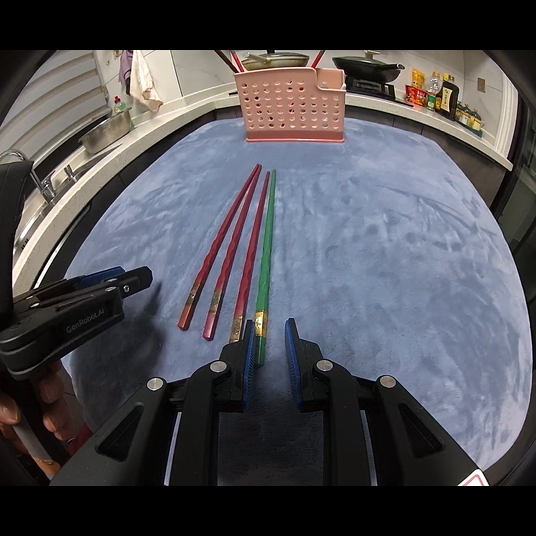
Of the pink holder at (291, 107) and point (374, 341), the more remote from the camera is the pink holder at (291, 107).
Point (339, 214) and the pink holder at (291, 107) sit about 231 mm from each other.
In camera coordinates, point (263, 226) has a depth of 201 mm.
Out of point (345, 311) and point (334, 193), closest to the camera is point (345, 311).
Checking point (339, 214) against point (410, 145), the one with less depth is point (339, 214).
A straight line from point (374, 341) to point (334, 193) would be 169 mm long.
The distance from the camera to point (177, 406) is 63 mm.
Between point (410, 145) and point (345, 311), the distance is 425 mm.
